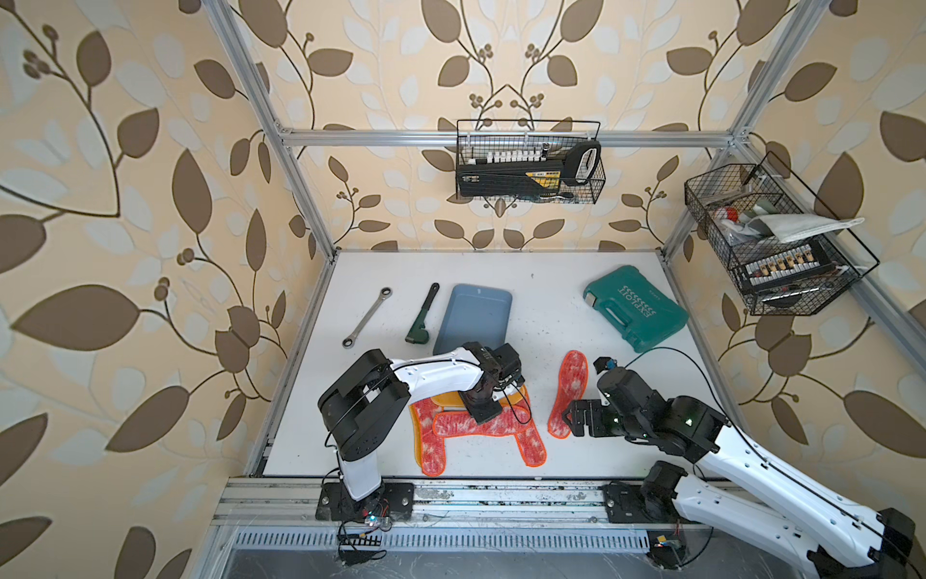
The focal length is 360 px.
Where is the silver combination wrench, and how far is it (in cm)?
(348, 343), 100.2 cm
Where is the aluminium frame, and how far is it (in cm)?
(323, 242), 120.6 cm
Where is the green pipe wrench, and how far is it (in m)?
(418, 334), 1.011 m
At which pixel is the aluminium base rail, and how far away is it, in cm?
(450, 515), 74.3 cm
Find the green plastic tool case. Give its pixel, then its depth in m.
(647, 318), 0.999 m
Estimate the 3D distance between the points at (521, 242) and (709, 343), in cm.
65.6
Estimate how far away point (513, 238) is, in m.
1.22
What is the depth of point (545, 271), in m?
1.17
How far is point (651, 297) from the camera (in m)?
1.04
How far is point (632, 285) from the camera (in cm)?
107.5
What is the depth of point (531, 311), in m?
1.08
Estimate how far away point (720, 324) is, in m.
1.01
